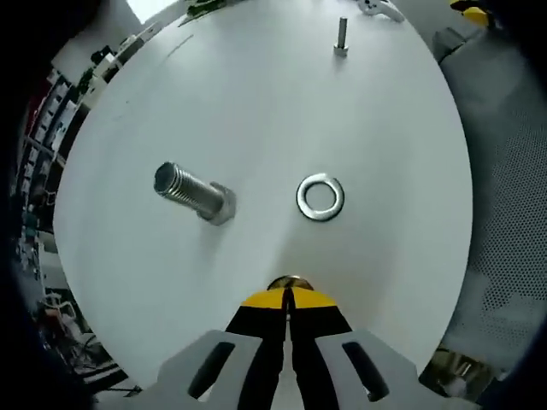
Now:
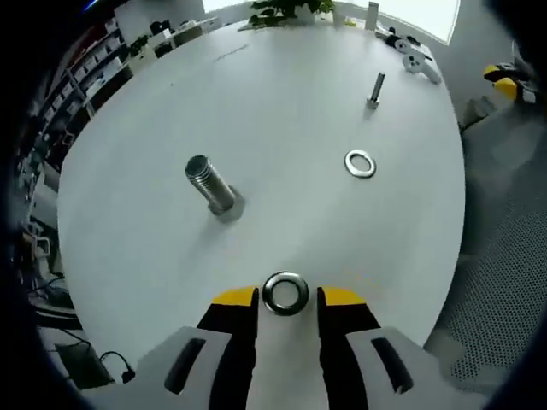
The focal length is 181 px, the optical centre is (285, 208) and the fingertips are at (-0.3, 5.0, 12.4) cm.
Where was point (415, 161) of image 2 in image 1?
[401, 101]
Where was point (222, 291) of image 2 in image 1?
[250, 294]
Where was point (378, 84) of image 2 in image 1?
[341, 29]
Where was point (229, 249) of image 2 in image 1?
[231, 254]
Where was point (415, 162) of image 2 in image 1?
[402, 103]
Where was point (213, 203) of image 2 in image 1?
[199, 210]
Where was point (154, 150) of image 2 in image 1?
[129, 173]
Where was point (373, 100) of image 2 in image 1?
[340, 47]
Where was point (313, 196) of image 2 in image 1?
[304, 168]
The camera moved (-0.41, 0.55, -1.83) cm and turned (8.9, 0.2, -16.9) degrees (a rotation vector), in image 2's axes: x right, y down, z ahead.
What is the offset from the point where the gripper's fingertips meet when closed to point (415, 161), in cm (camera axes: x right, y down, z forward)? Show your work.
In image 1: (401, 101)
Lens distortion: too large to triangulate
Depth ≈ 17.7 cm
Right of the camera ≈ 16.2 cm
Down from the camera ≈ -5.9 cm
Offset = (right, down, depth) − fingertips = (16.2, -5.9, 17.7) − (-0.3, 5.0, 12.4) = (16.5, -10.9, 5.3) cm
Is that point where the fingertips would close? no
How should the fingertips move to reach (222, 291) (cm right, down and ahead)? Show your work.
In image 1: (250, 294)
Lens distortion: too large to triangulate
Depth ≈ 13.4 cm
Right of the camera ≈ -5.3 cm
Down from the camera ≈ 7.0 cm
Offset = (right, down, depth) − fingertips = (-5.3, 7.0, 13.4) − (-0.3, 5.0, 12.4) = (-5.0, 2.0, 1.0) cm
Is that point where the fingertips would close? no
